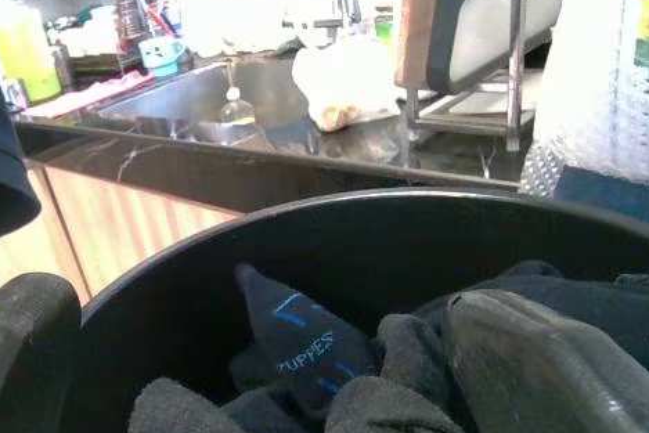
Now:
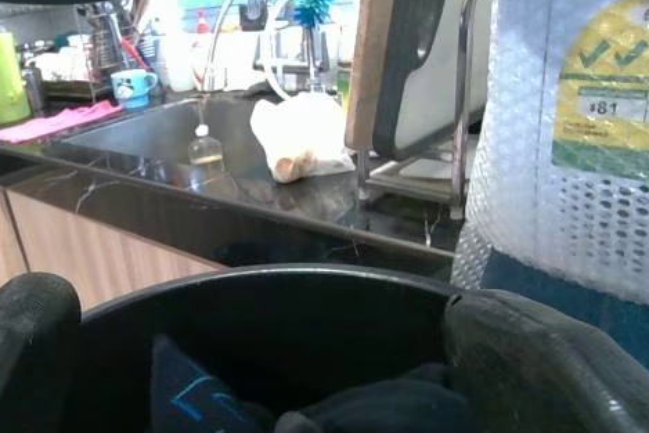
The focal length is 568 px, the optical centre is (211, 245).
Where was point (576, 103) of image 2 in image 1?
out of view
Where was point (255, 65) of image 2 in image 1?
[284, 23]
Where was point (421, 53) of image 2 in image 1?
out of view
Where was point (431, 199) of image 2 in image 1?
[486, 133]
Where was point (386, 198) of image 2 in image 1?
[437, 137]
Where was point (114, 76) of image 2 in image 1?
[141, 45]
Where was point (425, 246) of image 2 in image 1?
[484, 179]
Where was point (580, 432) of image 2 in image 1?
on the gripper
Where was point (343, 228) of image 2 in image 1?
[397, 168]
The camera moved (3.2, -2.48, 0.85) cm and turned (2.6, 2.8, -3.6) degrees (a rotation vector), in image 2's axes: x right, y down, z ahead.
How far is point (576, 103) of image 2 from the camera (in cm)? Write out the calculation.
Same point in image 1: out of view, so can't triangulate
Depth ≈ 29.2 cm
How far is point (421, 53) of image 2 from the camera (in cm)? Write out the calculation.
Same point in image 1: out of view, so can't triangulate
Depth ≈ 50.6 cm
